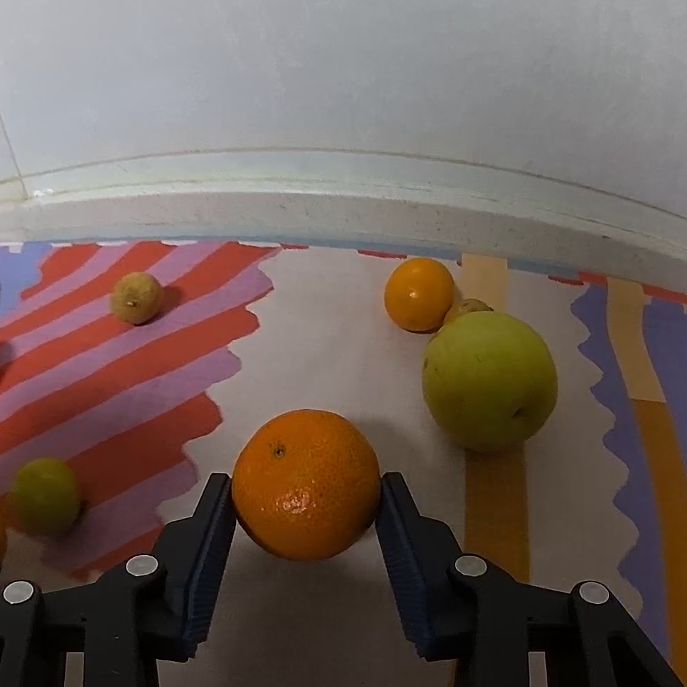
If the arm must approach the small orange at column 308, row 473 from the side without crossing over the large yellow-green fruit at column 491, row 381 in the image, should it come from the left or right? left
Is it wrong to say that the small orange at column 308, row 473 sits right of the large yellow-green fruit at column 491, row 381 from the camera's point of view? yes
